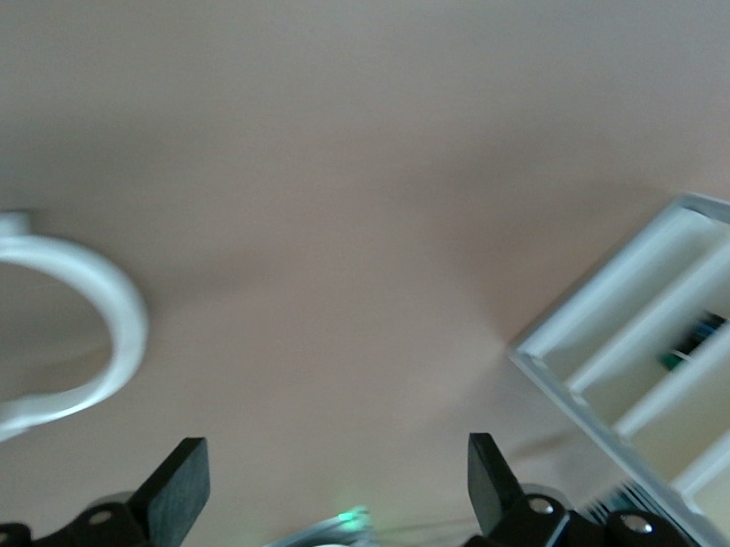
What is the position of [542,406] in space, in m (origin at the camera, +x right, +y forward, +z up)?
(0.247, 0.626, -0.182)

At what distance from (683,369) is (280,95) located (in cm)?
43.8

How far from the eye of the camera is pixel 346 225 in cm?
40.5

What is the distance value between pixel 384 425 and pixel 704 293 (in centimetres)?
38.5

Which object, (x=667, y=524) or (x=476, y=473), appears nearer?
(x=667, y=524)

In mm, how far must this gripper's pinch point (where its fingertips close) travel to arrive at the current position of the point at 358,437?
397

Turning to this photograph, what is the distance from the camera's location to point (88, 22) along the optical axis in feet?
0.93

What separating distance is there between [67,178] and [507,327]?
0.46 metres

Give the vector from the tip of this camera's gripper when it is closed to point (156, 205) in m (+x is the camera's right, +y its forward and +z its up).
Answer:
(-0.157, 0.183, 0.120)

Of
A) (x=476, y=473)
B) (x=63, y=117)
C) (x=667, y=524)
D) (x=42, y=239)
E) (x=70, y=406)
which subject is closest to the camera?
(x=667, y=524)

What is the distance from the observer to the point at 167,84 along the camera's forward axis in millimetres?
312

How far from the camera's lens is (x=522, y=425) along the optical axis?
633 millimetres

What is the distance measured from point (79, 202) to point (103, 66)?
100 millimetres

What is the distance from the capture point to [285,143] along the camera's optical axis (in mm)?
356

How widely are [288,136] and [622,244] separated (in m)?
0.41

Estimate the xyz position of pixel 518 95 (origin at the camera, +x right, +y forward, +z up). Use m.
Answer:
(0.136, 0.397, 0.166)

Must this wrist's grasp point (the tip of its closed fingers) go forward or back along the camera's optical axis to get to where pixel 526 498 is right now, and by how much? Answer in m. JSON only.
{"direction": "back", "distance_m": 0.055}

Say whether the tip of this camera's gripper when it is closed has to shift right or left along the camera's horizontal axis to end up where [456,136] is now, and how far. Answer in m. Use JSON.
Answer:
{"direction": "right", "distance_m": 0.090}

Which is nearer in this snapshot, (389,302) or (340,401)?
(389,302)

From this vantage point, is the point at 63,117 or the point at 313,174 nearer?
the point at 63,117

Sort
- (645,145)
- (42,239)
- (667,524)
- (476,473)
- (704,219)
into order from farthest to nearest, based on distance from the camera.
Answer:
(704,219), (645,145), (42,239), (476,473), (667,524)

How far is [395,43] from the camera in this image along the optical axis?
1.136ft

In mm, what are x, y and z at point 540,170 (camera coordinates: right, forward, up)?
(172, 442, 108)

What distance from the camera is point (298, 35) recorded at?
0.32 meters

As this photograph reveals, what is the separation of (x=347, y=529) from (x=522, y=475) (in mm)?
289

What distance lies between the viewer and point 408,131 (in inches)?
15.07

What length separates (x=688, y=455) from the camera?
38.0 centimetres
